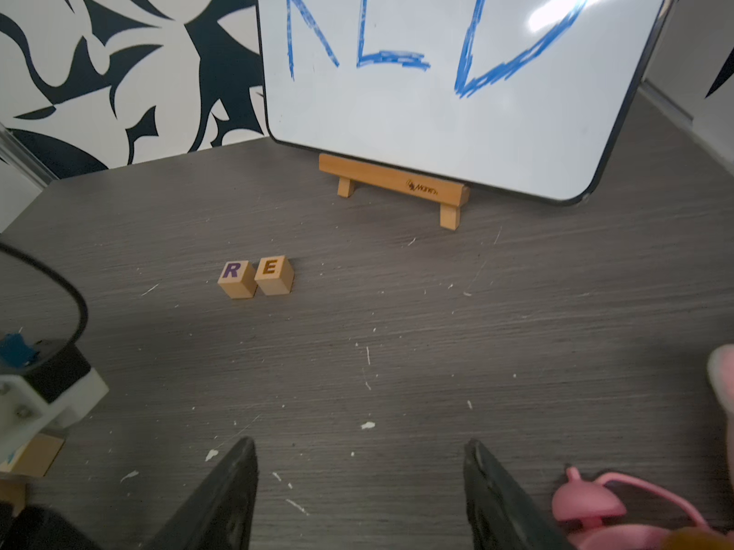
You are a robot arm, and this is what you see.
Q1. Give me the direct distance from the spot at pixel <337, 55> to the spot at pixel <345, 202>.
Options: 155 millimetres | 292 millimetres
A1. 155 millimetres

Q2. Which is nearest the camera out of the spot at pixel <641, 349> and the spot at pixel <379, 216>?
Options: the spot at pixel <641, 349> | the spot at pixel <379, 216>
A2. the spot at pixel <641, 349>

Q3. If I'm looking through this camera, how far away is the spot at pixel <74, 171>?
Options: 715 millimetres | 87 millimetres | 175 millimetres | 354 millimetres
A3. 715 millimetres

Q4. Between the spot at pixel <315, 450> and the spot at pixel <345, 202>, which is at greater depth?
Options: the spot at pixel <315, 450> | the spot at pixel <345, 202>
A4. the spot at pixel <345, 202>

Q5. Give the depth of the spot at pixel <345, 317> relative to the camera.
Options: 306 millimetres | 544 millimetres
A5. 306 millimetres

